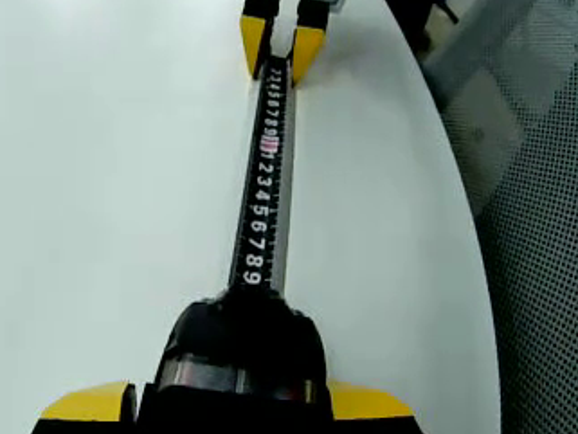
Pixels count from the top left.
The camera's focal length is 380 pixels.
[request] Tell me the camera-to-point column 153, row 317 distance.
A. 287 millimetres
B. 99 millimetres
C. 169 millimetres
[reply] C. 169 millimetres
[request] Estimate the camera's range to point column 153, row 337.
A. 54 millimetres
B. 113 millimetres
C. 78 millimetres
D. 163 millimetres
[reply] D. 163 millimetres
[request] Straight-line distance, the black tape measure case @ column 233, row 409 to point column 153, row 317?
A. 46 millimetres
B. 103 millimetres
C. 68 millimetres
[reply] B. 103 millimetres
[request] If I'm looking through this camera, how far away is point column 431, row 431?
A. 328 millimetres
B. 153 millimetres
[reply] B. 153 millimetres
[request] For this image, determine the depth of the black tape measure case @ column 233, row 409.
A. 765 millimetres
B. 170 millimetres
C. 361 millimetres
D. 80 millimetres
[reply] D. 80 millimetres
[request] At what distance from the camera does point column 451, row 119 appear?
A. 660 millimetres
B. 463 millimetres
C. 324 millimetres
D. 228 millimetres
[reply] C. 324 millimetres
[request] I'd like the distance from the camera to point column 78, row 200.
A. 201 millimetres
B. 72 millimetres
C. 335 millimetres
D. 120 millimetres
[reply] A. 201 millimetres
